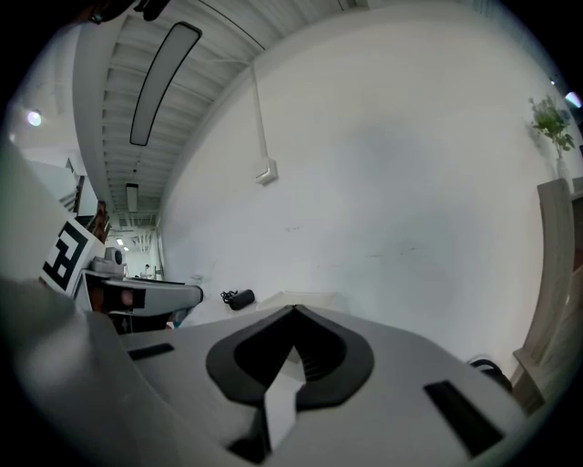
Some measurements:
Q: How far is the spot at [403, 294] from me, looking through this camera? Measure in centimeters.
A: 32.1
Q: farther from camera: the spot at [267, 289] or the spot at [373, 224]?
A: spot at [267, 289]
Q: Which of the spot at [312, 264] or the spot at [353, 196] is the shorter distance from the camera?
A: spot at [353, 196]
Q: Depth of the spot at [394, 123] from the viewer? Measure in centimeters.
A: 29.5
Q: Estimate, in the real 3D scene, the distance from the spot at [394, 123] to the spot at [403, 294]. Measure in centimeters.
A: 51.7
